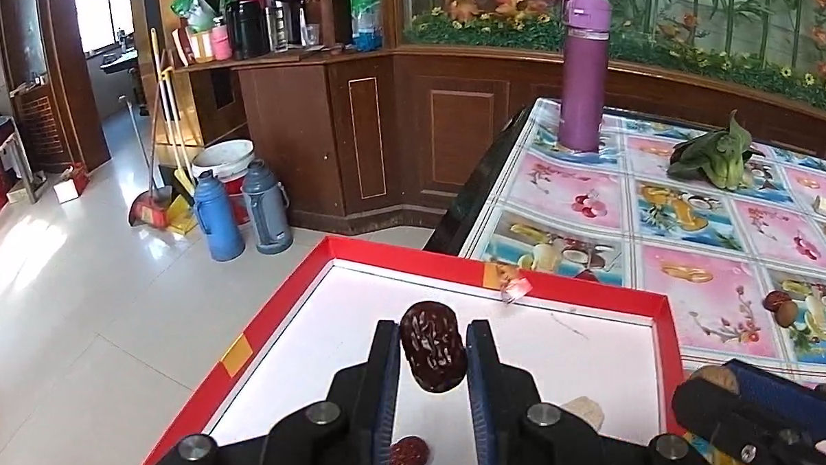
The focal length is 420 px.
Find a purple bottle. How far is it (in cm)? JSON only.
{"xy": [584, 9], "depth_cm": 45.6}
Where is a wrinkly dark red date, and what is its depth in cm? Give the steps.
Pixel: (428, 325)
Endpoints: (421, 302), (445, 391)
Size in the image = √((445 − 421)² + (391 − 302)²) = 92 px
Actual size ≈ 2.7 cm
Depth = focal length × actual size / size in the image = 420 × 2.7 / 92 = 12.3 cm
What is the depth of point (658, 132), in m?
0.611
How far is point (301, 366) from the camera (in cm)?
24.9
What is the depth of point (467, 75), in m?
1.353
